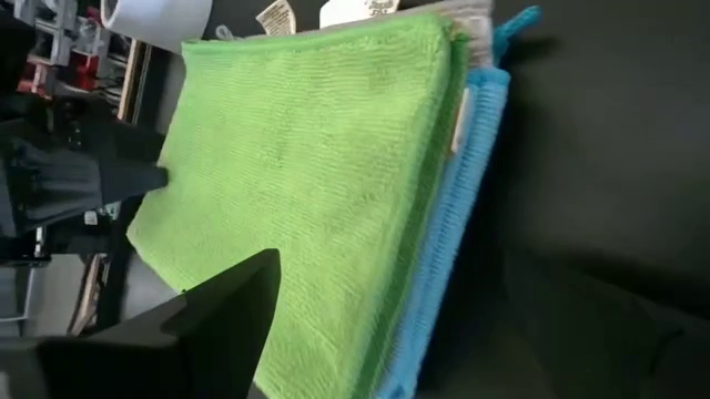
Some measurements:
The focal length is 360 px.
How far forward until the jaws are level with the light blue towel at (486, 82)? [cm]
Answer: 3.2
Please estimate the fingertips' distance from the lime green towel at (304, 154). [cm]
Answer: 7.0
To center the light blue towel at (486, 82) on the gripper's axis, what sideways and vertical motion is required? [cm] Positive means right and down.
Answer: +3.3, -5.1
